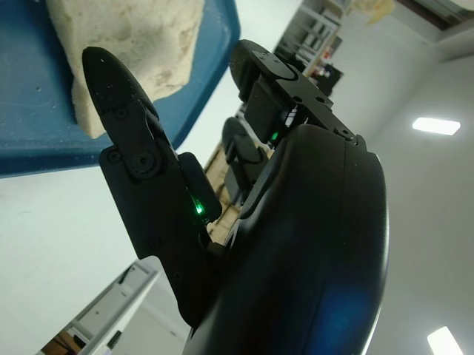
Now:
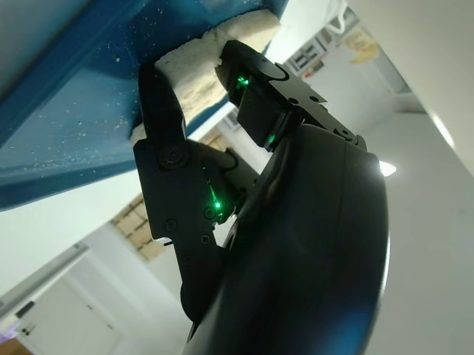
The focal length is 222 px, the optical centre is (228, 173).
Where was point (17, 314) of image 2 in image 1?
[108, 345]
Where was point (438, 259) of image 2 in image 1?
out of view
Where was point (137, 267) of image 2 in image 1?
hidden
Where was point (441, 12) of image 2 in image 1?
out of view
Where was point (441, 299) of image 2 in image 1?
out of view
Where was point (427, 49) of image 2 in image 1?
out of view
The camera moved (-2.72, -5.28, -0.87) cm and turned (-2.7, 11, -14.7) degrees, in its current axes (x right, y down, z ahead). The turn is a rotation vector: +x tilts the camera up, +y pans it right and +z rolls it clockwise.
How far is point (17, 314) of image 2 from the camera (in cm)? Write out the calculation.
Match in image 1: (108, 345)
Lens distortion: too large to triangulate
Depth by eye ≈ 109.5 cm
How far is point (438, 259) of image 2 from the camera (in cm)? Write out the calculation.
Match in image 1: out of view, so can't triangulate
Depth by eye ≈ 216.5 cm
